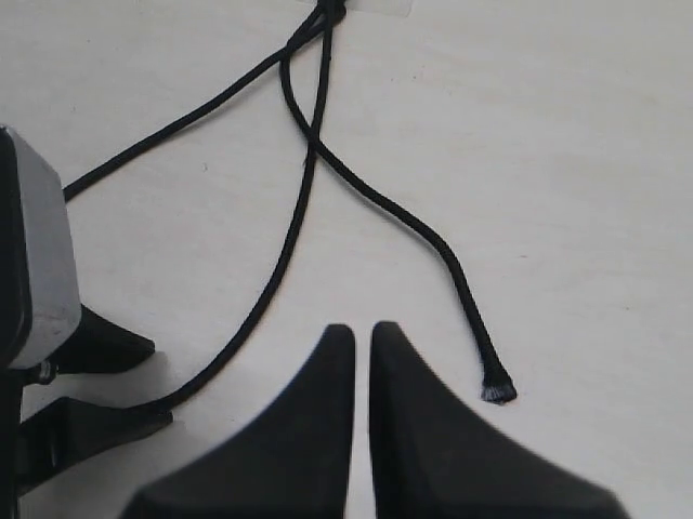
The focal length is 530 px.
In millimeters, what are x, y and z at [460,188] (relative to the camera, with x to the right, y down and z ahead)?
(74, -33, 344)

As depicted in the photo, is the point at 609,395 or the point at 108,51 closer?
the point at 609,395

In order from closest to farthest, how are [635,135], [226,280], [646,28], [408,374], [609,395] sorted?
[408,374], [609,395], [226,280], [635,135], [646,28]

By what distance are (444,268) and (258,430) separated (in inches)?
9.90

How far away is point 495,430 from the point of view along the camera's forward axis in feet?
0.246

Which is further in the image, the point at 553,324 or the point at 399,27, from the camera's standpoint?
the point at 399,27

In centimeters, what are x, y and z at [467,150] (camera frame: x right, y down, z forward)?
(8.2, -6.0, 36.1)

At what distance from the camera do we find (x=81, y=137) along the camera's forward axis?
37.7 cm

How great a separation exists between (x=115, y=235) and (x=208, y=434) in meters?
0.140

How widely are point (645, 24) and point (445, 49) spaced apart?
0.161 meters

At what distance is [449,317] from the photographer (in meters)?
0.297

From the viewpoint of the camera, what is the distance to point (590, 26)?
42.6cm

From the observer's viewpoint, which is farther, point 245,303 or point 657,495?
point 245,303

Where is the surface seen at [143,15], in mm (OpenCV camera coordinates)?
(-168, -187, 448)

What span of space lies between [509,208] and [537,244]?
1.18 inches

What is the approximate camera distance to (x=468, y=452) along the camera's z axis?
0.218 ft

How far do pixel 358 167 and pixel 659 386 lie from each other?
0.695 ft

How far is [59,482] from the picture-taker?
259 mm

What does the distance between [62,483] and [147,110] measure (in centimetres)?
24.9

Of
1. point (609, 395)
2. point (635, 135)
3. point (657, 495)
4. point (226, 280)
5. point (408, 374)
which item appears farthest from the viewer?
point (635, 135)

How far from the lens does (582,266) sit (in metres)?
0.312

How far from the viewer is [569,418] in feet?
0.877

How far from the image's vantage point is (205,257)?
1.059 ft
